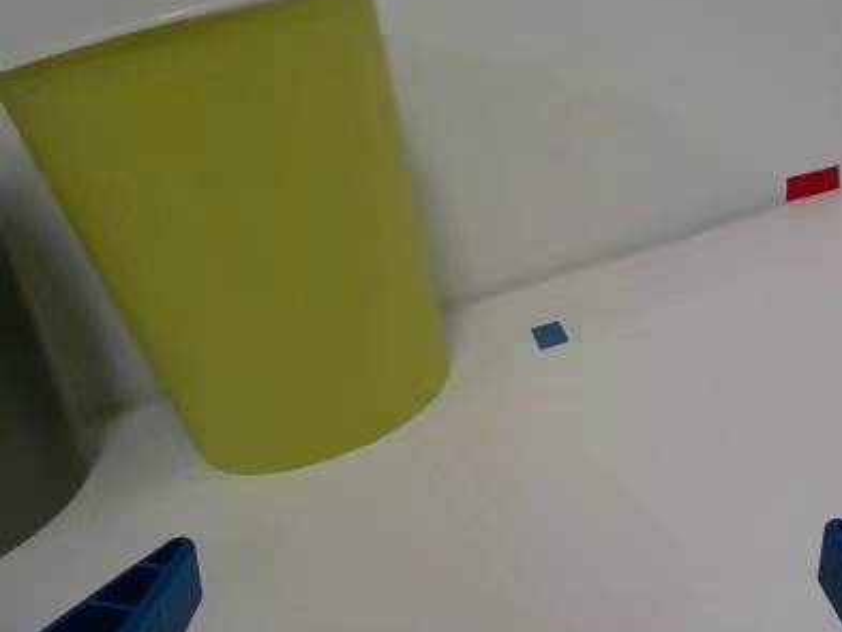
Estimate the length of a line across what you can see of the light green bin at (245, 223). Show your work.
True span: about 23.2 cm
Edge pixels: (180, 17), (280, 471)
Apparent span = sqrt((280 - 180)^2 + (471 - 17)^2) = 465 px
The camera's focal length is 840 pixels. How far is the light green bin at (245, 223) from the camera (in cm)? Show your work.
Depth = focal length * true span / apparent span = 840 * 23.2 / 465 = 41.9 cm
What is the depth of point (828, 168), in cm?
65.0
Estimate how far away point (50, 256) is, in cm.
54.8
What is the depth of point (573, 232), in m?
0.623
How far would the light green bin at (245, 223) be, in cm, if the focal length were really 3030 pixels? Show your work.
Depth = focal length * true span / apparent span = 3030 * 23.2 / 465 = 151.2 cm
